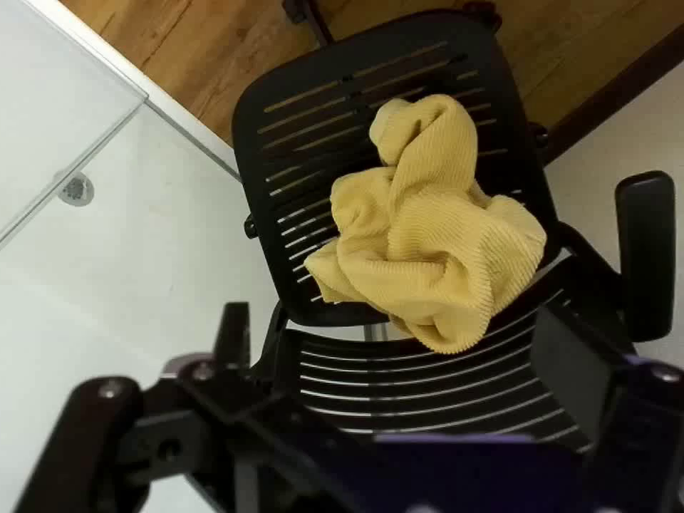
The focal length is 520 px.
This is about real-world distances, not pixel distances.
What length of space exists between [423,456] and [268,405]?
0.029m

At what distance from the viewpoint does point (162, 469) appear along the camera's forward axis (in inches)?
4.39

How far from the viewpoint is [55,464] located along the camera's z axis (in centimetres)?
8.3

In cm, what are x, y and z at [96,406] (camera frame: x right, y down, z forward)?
(-4.8, 2.9, 9.8)

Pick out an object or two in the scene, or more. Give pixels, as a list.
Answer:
- yellow towel (432, 228)
- black chair (297, 80)

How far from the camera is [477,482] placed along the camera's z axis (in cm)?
8.8

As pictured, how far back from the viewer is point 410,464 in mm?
88

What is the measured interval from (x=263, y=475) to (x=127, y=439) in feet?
0.087

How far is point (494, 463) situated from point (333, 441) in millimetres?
28

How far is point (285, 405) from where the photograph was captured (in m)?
0.098

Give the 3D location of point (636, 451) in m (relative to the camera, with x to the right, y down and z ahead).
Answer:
(0.047, 0.032, 0.089)

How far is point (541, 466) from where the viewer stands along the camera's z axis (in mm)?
94

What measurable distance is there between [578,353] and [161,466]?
0.106m

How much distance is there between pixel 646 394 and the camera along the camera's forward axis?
0.366ft

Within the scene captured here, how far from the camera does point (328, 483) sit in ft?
0.253
